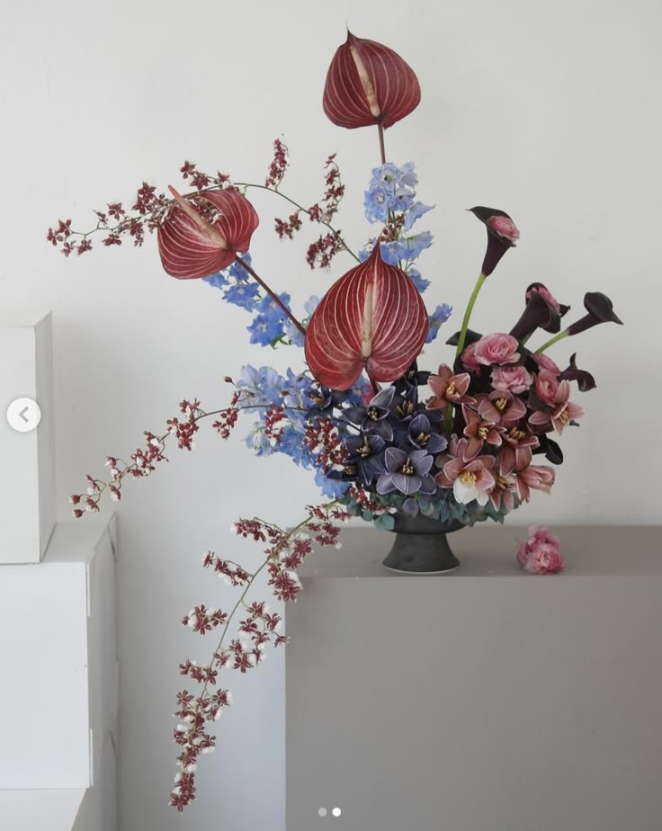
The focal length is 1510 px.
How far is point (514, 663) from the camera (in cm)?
170.5
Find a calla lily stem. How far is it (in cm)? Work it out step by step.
Location: (469, 314)
Edges: (456, 357), (481, 272)
Apparent span = sqrt((481 - 456)**2 + (357 - 272)**2) = 89 px
Real span ~ 9.8 cm
Depth = focal length * real span / apparent span = 1510 * 9.8 / 89 = 166.3 cm
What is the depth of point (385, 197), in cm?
160.7
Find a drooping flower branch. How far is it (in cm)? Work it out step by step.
Location: (246, 634)
Edges: (170, 801), (308, 507)
Apparent span = sqrt((308 - 170)**2 + (801 - 507)**2) = 325 px
Real span ~ 34.8 cm
Depth = focal length * real span / apparent span = 1510 * 34.8 / 325 = 161.7 cm
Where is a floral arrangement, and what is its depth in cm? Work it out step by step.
Location: (350, 373)
Edges: (183, 805), (382, 49)
Apparent span = sqrt((382 - 183)**2 + (805 - 49)**2) = 782 px
Real span ~ 83.6 cm
Depth = focal length * real span / apparent span = 1510 * 83.6 / 782 = 161.4 cm
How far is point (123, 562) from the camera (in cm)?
201.1
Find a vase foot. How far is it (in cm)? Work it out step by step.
Location: (421, 572)
Edges: (384, 567), (457, 569)
Apparent span = sqrt((457 - 384)**2 + (569 - 567)**2) = 73 px
Real span ~ 8.3 cm
Depth = focal length * real span / apparent span = 1510 * 8.3 / 73 = 171.7 cm
